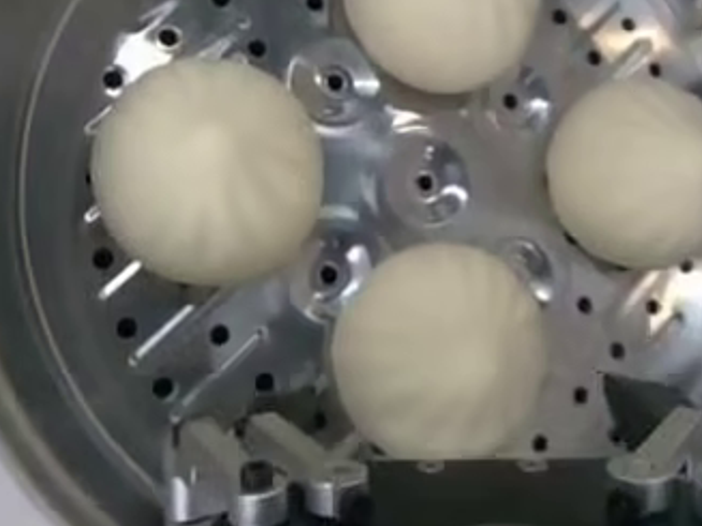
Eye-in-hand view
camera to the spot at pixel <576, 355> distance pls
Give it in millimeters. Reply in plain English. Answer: The distance from the camera to the spot at pixel <576, 355> is 267 millimeters.
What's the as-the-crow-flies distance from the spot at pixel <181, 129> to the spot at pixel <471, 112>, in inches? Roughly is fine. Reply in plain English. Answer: Measured point to point, the spot at pixel <181, 129> and the spot at pixel <471, 112> are 4 inches apart.
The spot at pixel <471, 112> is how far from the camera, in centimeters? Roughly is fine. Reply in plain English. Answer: From where the picture was taken, the spot at pixel <471, 112> is about 27 centimeters away.
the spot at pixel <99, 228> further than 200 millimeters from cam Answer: yes
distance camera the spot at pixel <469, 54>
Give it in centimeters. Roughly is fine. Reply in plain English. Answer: The range from the camera to the spot at pixel <469, 54> is 24 centimeters.
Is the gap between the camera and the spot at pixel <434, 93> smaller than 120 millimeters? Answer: no
